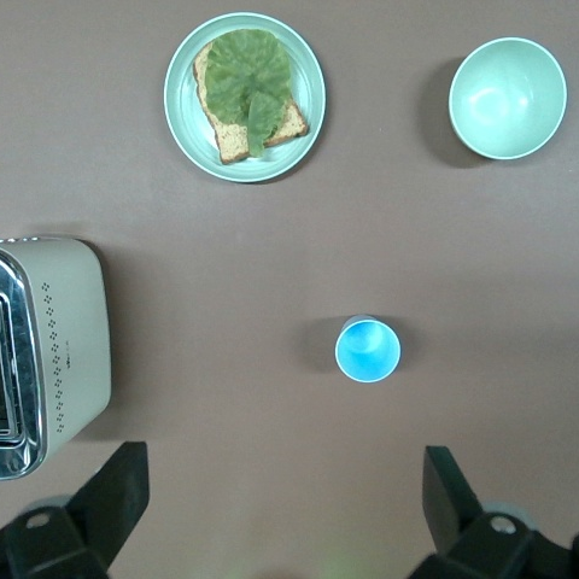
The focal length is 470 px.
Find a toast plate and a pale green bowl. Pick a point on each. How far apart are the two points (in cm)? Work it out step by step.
Toast plate: pixel (187, 121), depth ≈ 58.6 cm
Pale green bowl: pixel (509, 87), depth ≈ 56.9 cm
Difference across the image ≈ 40.1 cm
Depth difference = 58.6 - 56.9 = 1.7 cm
Distance = sqrt(difference across the image^2 + depth difference^2) = sqrt(40.1^2 + 1.7^2) = 40.1 cm
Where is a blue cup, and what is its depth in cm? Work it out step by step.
Position in the image: (367, 350)
Opposite edges: (353, 379), (382, 322)
Span in pixels = sqrt((382 - 353)^2 + (379 - 322)^2) = 64 px
Physical span ≈ 8.5 cm
Distance from the camera = focal length * physical span / span in pixels = 470 * 8.5 / 64 = 62.4 cm
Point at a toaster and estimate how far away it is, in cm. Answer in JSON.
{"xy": [18, 304], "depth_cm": 45.8}
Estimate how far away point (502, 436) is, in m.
0.660
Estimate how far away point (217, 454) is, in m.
0.672
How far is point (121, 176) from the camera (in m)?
0.611
